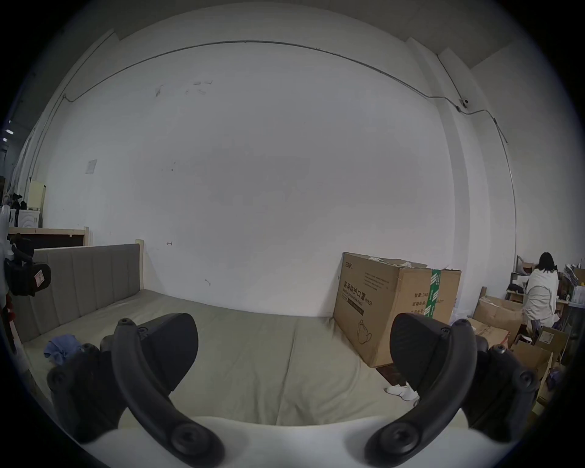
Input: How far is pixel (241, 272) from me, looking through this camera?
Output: 111.9 centimeters
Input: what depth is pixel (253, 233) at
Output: 113.1 centimeters
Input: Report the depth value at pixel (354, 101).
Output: 119.7 centimeters
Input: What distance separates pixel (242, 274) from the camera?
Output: 112.0 centimeters
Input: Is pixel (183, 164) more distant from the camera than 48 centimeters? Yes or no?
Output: yes
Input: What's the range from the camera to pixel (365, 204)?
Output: 121.6 centimeters
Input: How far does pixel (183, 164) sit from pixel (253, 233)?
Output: 76.1 centimeters
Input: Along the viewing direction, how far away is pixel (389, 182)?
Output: 123.5 centimeters
